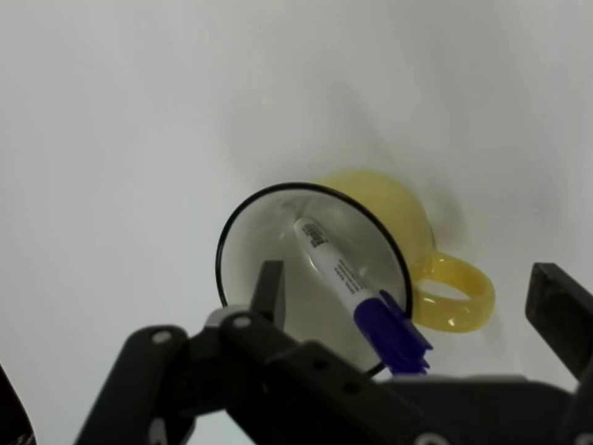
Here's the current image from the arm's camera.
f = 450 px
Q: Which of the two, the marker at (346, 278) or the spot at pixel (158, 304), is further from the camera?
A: Probably the spot at pixel (158, 304).
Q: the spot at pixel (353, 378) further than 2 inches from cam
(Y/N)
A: Y
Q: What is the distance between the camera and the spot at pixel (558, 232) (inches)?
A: Somewhere near 9.1 inches.
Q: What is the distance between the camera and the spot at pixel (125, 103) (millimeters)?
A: The camera is 335 millimeters from the spot at pixel (125, 103).
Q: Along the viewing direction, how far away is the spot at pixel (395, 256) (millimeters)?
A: Depth: 184 millimeters.
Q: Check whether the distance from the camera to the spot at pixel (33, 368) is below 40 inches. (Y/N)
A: Y
